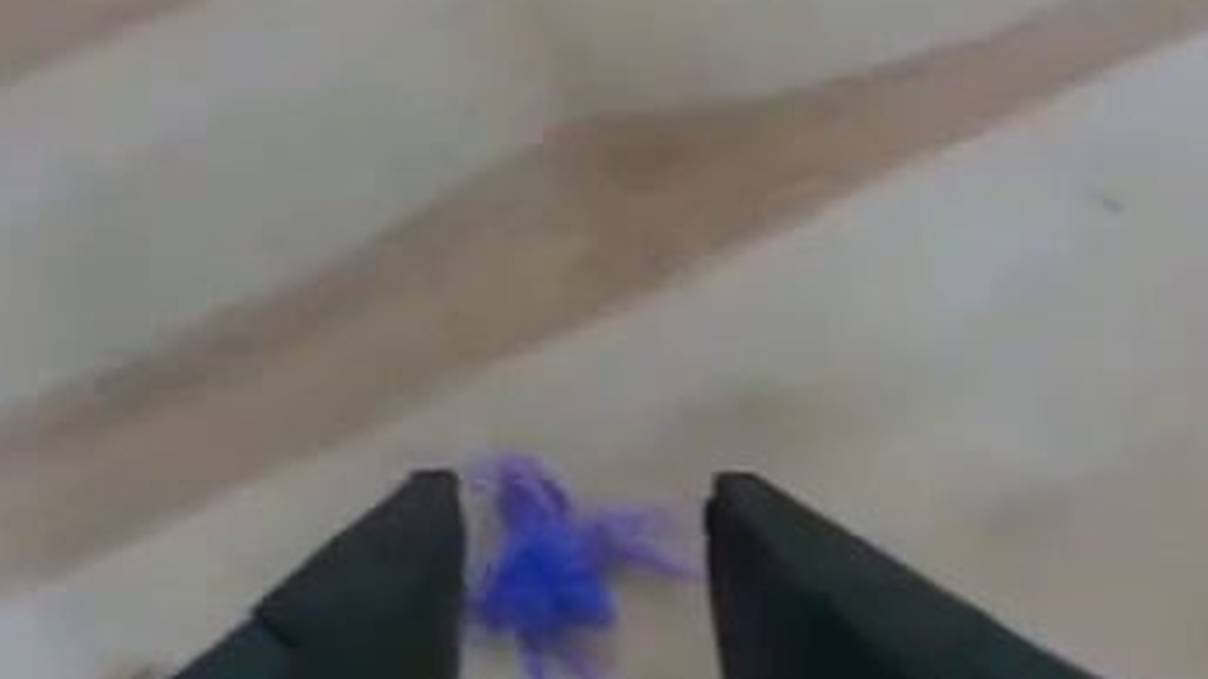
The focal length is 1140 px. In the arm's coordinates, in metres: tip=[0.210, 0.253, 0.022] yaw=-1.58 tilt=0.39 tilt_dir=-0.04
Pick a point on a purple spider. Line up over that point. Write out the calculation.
Purple spider: at (551, 582)
Spot straight below the gripper: (575, 501)
Gap right in the image ~ -0.003 m
Gap up in the image ~ -0.010 m
Image right, in the arm's axes = (cos(yaw), sin(yaw)) = (cos(-1.58), sin(-1.58)) = (-0.009, -1.000)
Image up, in the arm's axes = (-sin(yaw), cos(yaw)) = (1.000, -0.009)
Move = gap right * image right + gap up * image up = -0.003 * (-0.009, -1.000) + (-0.010) * (1.000, -0.009) = (-0.010, 0.003) m
New position = tip + move = (0.210, 0.253) + (-0.010, 0.003) = (0.200, 0.256) m
Distance to move = sqrt((-0.010)**2 + 0.003**2) = 0.010 m
Lined up already (within 0.02 m)? 0.010 < 0.02, so yes
